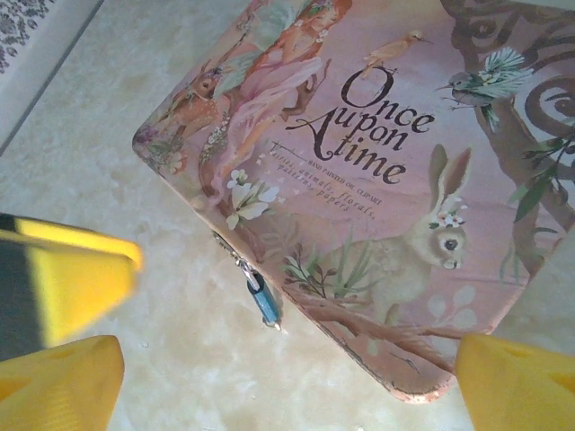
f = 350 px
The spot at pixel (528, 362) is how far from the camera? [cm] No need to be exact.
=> Estimated at 7 centimeters.
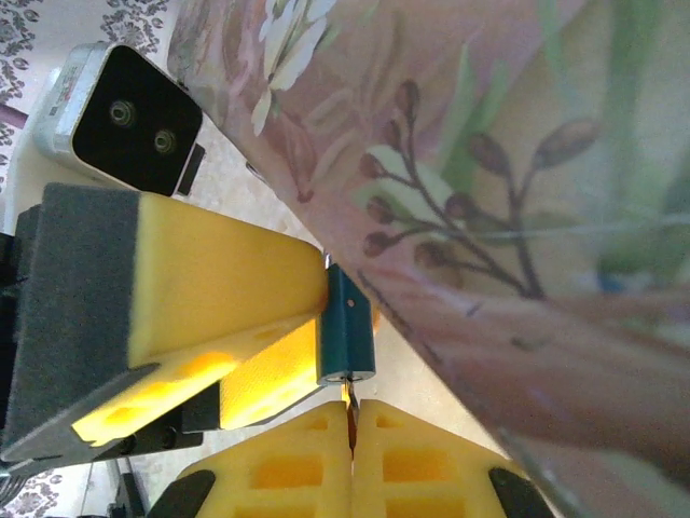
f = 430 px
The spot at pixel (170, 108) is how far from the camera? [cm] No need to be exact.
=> Estimated at 16 centimeters.
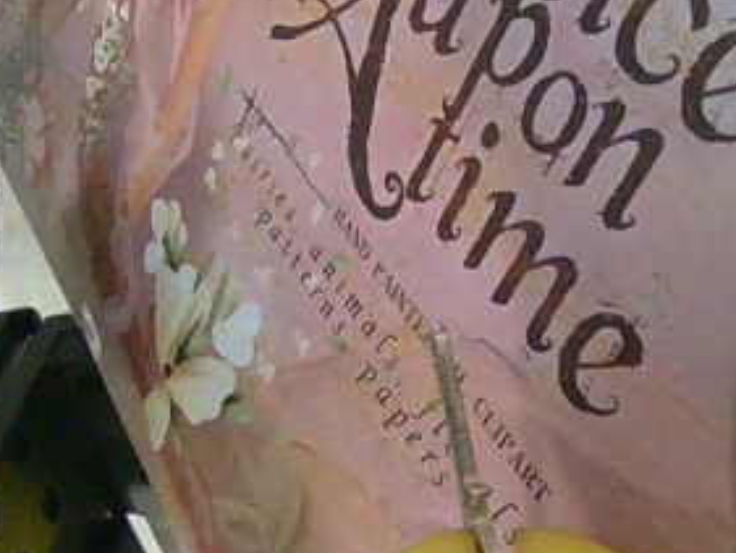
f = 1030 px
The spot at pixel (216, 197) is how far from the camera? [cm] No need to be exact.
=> Estimated at 15 centimeters.
